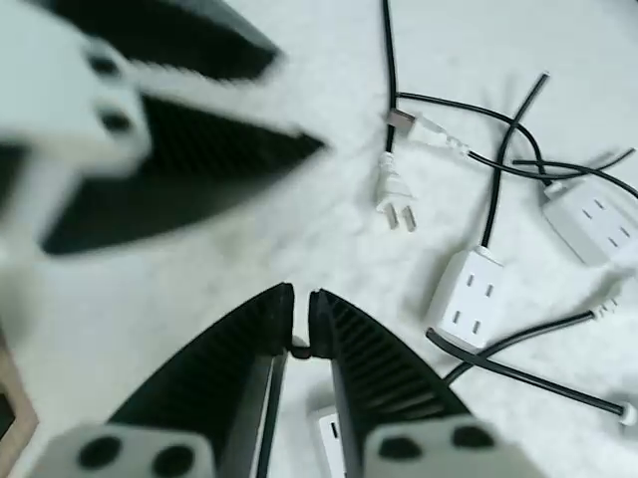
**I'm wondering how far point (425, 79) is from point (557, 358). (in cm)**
Roughly 19.5 cm.

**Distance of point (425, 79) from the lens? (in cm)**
Roughly 31.1 cm.

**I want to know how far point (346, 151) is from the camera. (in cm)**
Roughly 29.0 cm.

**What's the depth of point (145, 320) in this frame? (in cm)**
Roughly 23.2 cm.

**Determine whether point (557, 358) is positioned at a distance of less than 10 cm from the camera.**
No.

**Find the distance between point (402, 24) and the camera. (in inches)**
Roughly 12.8 in.

